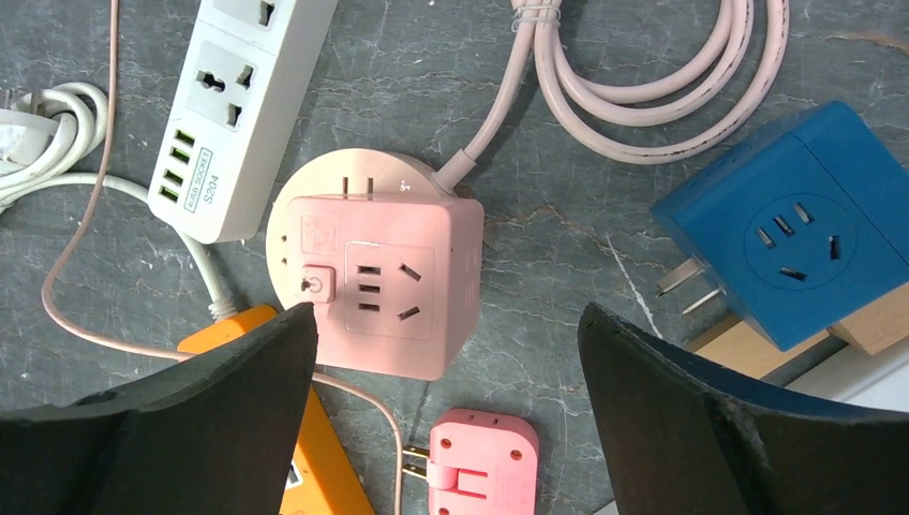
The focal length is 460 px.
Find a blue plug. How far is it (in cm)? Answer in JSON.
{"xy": [787, 217], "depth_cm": 14.6}
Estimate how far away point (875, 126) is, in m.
0.185
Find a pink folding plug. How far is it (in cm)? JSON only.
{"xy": [481, 456], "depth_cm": 23.3}
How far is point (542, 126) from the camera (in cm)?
21.7
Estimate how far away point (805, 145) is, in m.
0.143
